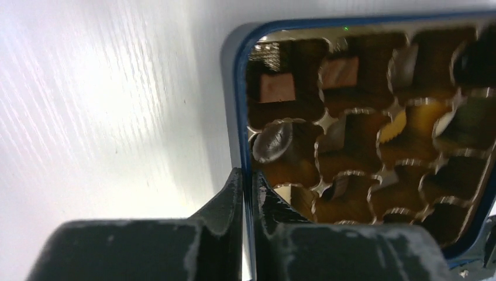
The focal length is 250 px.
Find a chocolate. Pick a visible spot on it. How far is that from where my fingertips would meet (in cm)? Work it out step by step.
Where the fingertips would meet: at (248, 173), depth ≈ 14.9 cm
Chocolate: at (278, 92), depth ≈ 15.6 cm
Ahead = object depth − fingertip depth = 15.6 − 14.9 = 0.7 cm
Right of the fingertips ≈ 1.8 cm
Down from the fingertips ≈ -4.9 cm
Total distance = √(ahead² + right² + down²) = √(0.7² + 1.8² + (-4.9)²) = 5.3 cm
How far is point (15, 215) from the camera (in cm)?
16.9
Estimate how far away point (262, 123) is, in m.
0.147
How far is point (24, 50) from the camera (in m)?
0.135
